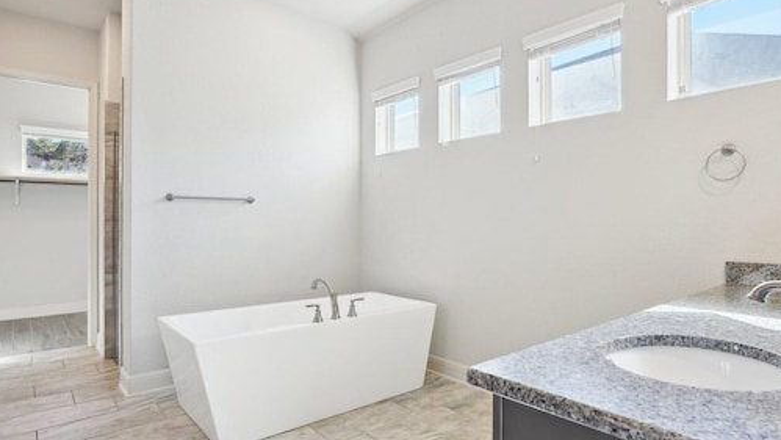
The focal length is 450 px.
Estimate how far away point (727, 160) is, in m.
1.992
